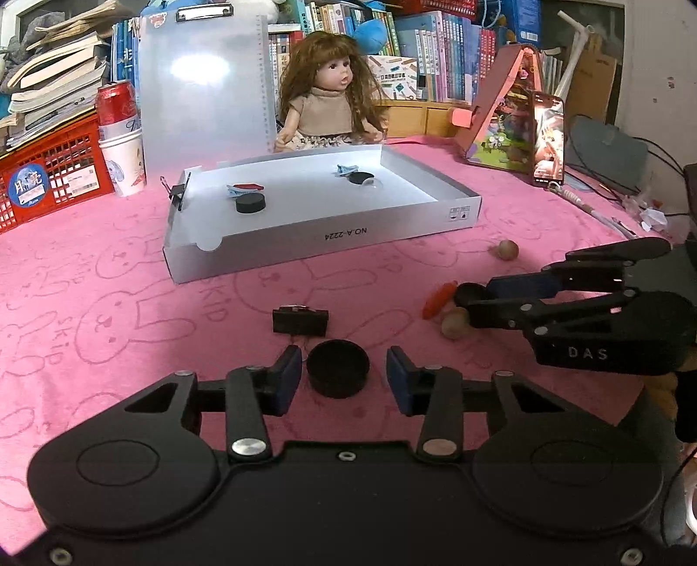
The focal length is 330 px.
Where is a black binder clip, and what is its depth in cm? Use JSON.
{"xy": [300, 321], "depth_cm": 19.9}
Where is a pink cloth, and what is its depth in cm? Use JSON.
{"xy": [131, 305], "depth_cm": 21.6}
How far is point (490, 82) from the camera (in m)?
0.49
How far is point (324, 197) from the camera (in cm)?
37.7
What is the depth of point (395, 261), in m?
0.27
